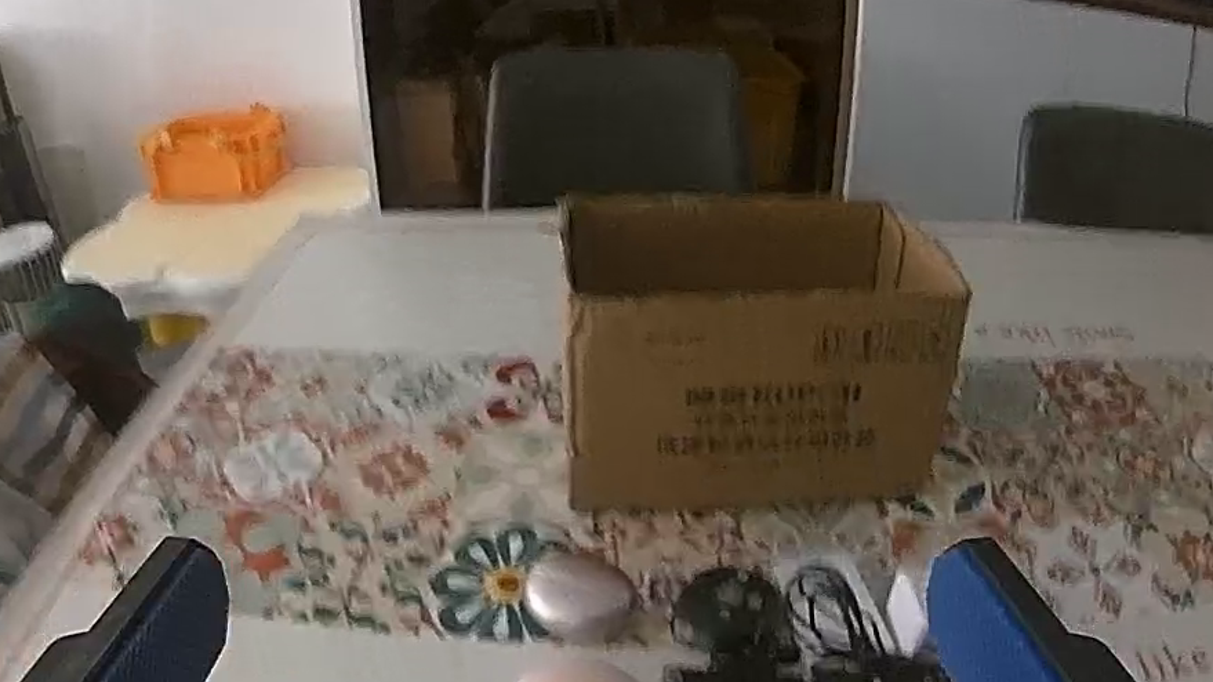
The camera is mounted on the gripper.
(1) which is bigger, the grey pebble or the box located at [761, 354], in real life?
A) the box
B) the grey pebble
Solution: A) the box
(2) Picture-wise, does getting the box located at [761, 354] to the grey pebble require moving it down or up?
A) up
B) down
Solution: B) down
(3) For a robot that picked up the grey pebble, which way would it carry it to reach the box located at [761, 354], left or right in the frame?
A) right
B) left
Solution: A) right
